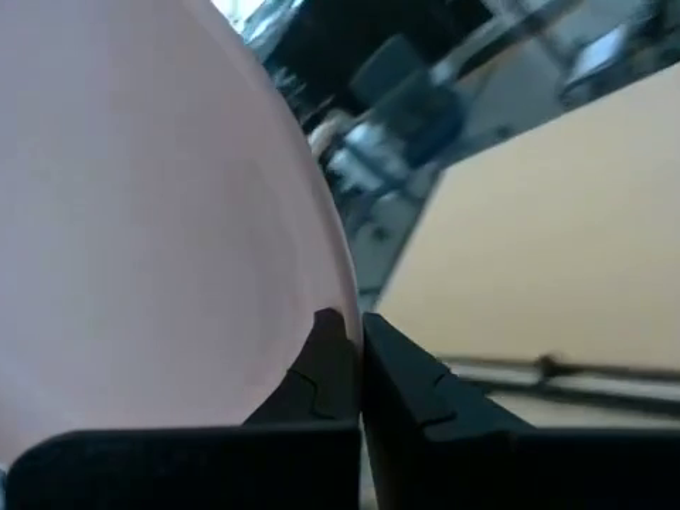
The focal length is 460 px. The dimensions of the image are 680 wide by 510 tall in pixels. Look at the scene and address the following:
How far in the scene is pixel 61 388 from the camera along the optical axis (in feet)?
0.57

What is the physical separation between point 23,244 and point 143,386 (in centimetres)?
6.6

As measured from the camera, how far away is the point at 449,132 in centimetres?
320.4

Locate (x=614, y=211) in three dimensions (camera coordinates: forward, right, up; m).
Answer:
(0.902, 0.525, 0.083)

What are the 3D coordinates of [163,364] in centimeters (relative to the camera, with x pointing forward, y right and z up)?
(15.7, -6.2, -3.8)

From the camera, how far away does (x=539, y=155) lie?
124.4 cm

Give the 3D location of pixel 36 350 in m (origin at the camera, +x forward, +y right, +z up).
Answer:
(0.170, -0.118, -0.037)

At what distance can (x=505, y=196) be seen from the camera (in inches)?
49.39

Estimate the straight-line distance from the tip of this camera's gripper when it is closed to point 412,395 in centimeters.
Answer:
4.2

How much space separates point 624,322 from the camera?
732 millimetres

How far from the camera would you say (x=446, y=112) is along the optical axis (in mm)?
3322

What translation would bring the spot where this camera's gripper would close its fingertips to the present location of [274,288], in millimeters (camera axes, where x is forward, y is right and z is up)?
(19, -23, 10)

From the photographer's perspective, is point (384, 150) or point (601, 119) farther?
point (384, 150)

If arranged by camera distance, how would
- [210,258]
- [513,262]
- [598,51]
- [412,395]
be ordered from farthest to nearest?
[598,51], [513,262], [210,258], [412,395]

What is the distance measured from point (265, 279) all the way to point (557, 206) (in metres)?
1.06

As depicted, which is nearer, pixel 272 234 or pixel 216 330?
pixel 272 234

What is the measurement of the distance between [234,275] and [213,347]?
2.9 cm

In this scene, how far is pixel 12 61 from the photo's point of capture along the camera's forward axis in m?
0.13

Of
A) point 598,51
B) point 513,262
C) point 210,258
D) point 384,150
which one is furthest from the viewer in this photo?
point 384,150

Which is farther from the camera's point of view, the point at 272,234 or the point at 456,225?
the point at 456,225

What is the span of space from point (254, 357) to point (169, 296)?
0.04m

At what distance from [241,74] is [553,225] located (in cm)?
104.1

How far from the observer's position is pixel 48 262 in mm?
155

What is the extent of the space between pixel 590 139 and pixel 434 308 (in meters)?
0.54

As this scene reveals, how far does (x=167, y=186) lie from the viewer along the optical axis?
130mm

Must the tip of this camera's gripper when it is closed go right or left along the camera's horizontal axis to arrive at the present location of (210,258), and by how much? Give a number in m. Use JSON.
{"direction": "left", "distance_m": 0.044}

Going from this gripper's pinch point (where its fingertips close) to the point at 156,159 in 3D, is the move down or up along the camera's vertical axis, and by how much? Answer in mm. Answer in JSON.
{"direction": "up", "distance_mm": 46}
